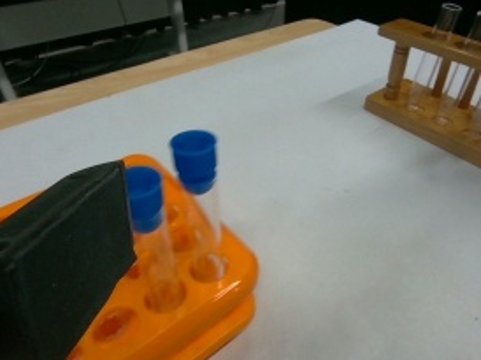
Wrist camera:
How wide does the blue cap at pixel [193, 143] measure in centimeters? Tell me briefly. Maybe 1.4 cm.
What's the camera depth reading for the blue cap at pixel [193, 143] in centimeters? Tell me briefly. Looks like 13.6 cm.
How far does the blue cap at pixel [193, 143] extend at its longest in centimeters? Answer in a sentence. My estimate is 2.3 cm.
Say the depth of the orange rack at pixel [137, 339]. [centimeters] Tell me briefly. 14.9 cm.
